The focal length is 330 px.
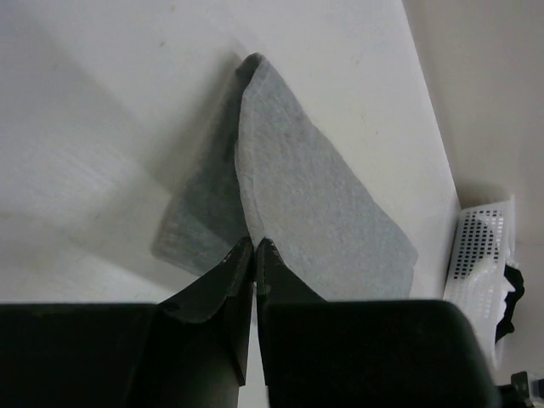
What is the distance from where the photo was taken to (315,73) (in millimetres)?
312

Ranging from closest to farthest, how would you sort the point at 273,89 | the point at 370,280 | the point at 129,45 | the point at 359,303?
the point at 359,303
the point at 129,45
the point at 273,89
the point at 370,280

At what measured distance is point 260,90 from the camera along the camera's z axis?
9.63 inches

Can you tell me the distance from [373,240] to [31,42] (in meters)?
0.367

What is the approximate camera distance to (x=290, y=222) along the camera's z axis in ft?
0.885

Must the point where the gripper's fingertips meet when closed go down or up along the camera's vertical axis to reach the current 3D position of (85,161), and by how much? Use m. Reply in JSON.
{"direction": "up", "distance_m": 0.040}

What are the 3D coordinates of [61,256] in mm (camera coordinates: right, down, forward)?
(-100, 23, 160)

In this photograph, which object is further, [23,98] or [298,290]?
[23,98]

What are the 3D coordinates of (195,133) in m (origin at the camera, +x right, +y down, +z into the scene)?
(-0.046, -0.049, 0.214)

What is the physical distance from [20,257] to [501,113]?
0.705m

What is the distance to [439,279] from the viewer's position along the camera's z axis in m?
0.690

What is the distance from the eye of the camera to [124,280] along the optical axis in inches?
7.27

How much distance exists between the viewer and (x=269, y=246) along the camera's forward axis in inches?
5.00

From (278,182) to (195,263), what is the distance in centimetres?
8.9

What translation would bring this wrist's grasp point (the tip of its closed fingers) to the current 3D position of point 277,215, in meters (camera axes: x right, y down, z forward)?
(0.014, -0.011, 0.107)

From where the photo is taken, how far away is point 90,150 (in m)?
0.168

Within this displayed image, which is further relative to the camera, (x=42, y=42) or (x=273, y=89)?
(x=273, y=89)

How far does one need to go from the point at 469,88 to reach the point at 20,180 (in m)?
0.651

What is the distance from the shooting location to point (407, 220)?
519mm

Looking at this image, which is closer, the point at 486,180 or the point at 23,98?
the point at 23,98

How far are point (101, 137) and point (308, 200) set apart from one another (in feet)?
0.572

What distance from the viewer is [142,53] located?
18.5cm

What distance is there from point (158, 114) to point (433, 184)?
0.572m

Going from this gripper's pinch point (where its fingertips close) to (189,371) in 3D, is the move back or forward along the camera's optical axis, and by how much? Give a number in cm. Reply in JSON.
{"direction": "back", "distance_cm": 10.3}

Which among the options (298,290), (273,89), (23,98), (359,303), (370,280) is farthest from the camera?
(370,280)

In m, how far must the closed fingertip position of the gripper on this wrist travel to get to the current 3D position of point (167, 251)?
0.079

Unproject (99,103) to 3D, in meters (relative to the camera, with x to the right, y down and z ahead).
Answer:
(-0.086, -0.054, 0.170)
